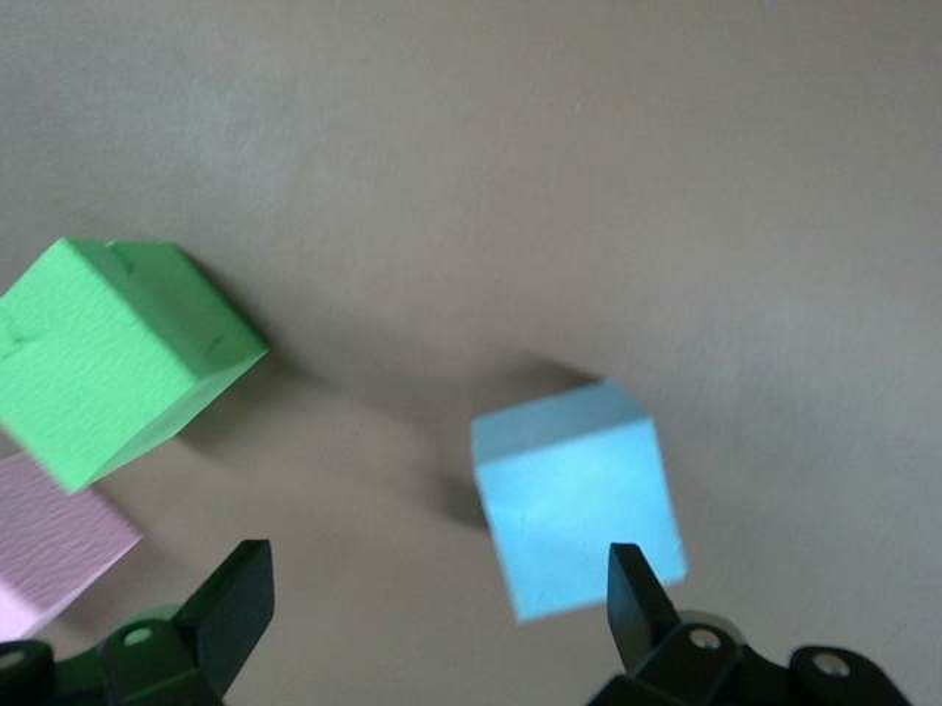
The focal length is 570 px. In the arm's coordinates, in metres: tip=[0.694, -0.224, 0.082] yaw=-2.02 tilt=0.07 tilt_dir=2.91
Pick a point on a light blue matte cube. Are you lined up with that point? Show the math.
Light blue matte cube: at (570, 478)
Going straight down, the gripper lands at: (449, 469)
Error right in the picture ≈ 0.042 m
Error up in the picture ≈ 0.018 m
Picture right, in the arm's axes = (cos(yaw), sin(yaw)) = (cos(-2.02), sin(-2.02)) = (-0.434, -0.901)
Picture up, in the arm's axes = (-sin(yaw), cos(yaw)) = (0.901, -0.434)
Move = error right × picture right + error up × picture up = 0.042 × (-0.434, -0.901) + 0.018 × (0.901, -0.434) = (-0.002, -0.046) m
Goal = tip + move = (0.694, -0.224) + (-0.002, -0.046) = (0.692, -0.270) m
Length of the move = √((-0.002)² + (-0.046)²) = 0.046 m
Lined up (within 0.02 m)? 0.046 ≥ 0.02, so no
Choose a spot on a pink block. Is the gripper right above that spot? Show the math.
Pink block: at (61, 540)
Going straight down, the gripper lands at: (449, 469)
Error right in the picture ≈ -0.154 m
Error up in the picture ≈ -0.015 m
Picture right, in the arm's axes = (cos(yaw), sin(yaw)) = (cos(-2.02), sin(-2.02)) = (-0.434, -0.901)
Picture up, in the arm's axes = (-sin(yaw), cos(yaw)) = (0.901, -0.434)
Move = error right × picture right + error up × picture up = -0.154 × (-0.434, -0.901) + (-0.015) × (0.901, -0.434) = (0.053, 0.145) m
Goal = tip + move = (0.694, -0.224) + (0.053, 0.145) = (0.747, -0.079) m
Length of the move = √(0.053² + 0.145²) = 0.154 m
Lined up (within 0.02 m)? 0.154 ≥ 0.02, so no
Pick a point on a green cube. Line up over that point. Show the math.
Green cube: at (119, 341)
Going straight down, the gripper lands at: (449, 469)
Error right in the picture ≈ -0.100 m
Error up in the picture ≈ 0.067 m
Picture right, in the arm's axes = (cos(yaw), sin(yaw)) = (cos(-2.02), sin(-2.02)) = (-0.434, -0.901)
Picture up, in the arm's axes = (-sin(yaw), cos(yaw)) = (0.901, -0.434)
Move = error right × picture right + error up × picture up = -0.100 × (-0.434, -0.901) + 0.067 × (0.901, -0.434) = (0.104, 0.061) m
Goal = tip + move = (0.694, -0.224) + (0.104, 0.061) = (0.798, -0.163) m
Length of the move = √(0.104² + 0.061²) = 0.121 m
Lined up before moving (within 0.02 m)? 0.121 ≥ 0.02, so no
